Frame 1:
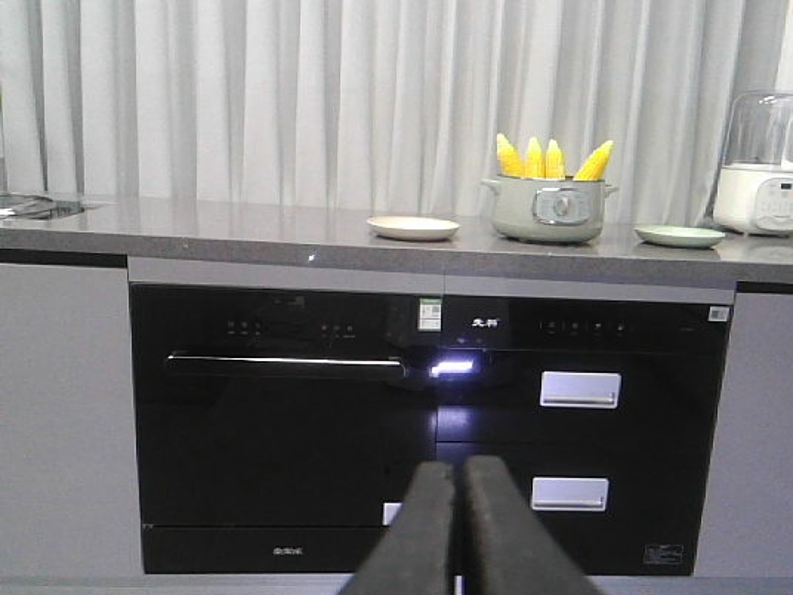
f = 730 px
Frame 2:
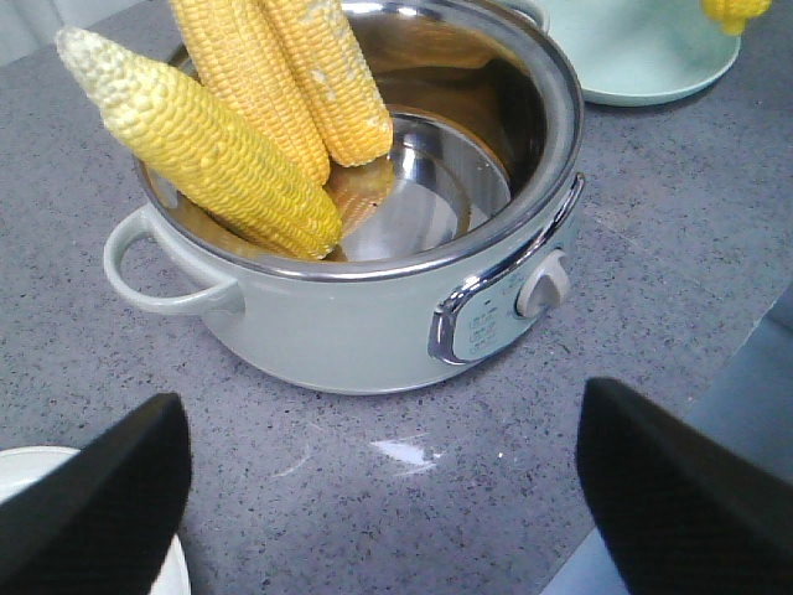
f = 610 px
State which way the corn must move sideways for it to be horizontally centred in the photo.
right
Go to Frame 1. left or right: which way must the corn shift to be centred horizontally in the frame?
left
